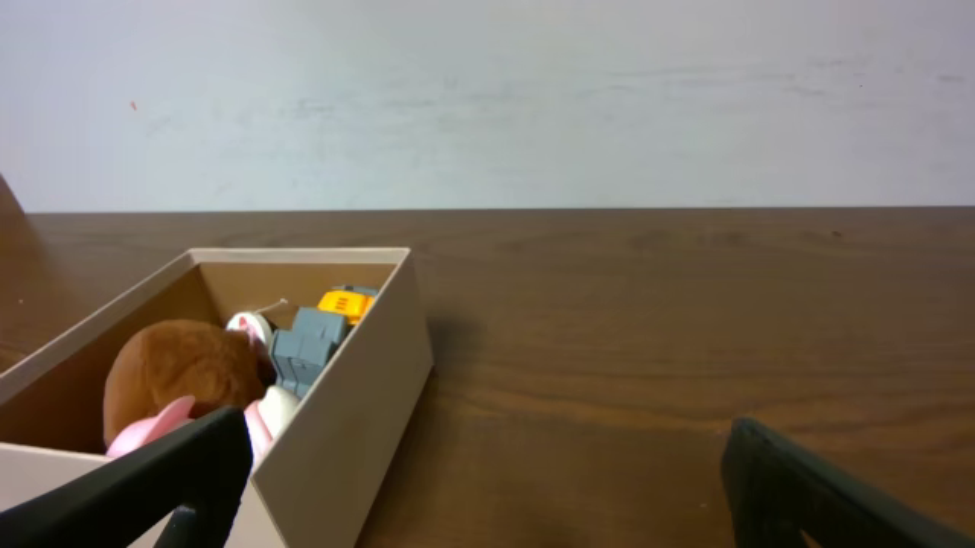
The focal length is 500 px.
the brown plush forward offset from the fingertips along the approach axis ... 16.7 centimeters.
